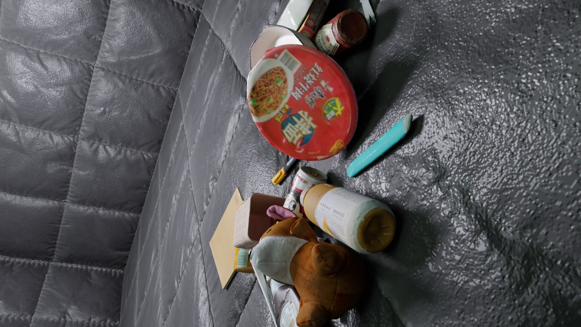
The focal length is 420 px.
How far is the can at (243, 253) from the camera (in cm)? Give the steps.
Edge pixels: (239, 207), (253, 273)
Physical size across the line of sight: about 14.1 cm
Size in pixels = sqrt((253 - 239)^2 + (273 - 207)^2) = 67 px
Depth = focal length * physical size / size in pixels = 420 * 14.1 / 67 = 88.4 cm
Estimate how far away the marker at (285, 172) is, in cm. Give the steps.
Edge pixels: (296, 158), (273, 183)
Physical size across the line of sight: about 6.8 cm
Size in pixels = sqrt((296 - 273)^2 + (183 - 158)^2) = 34 px
Depth = focal length * physical size / size in pixels = 420 * 6.8 / 34 = 84.0 cm
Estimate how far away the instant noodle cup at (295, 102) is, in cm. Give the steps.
Edge pixels: (302, 44), (302, 159)
Physical size across the line of sight: about 18.4 cm
Size in pixels = 159 - 44 = 115 px
Depth = focal length * physical size / size in pixels = 420 * 18.4 / 115 = 67.2 cm
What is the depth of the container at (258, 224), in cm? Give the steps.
Edge pixels: (265, 194), (242, 248)
Physical size across the line of sight: about 11.2 cm
Size in pixels = sqrt((265 - 242)^2 + (248 - 194)^2) = 59 px
Depth = focal length * physical size / size in pixels = 420 * 11.2 / 59 = 79.7 cm
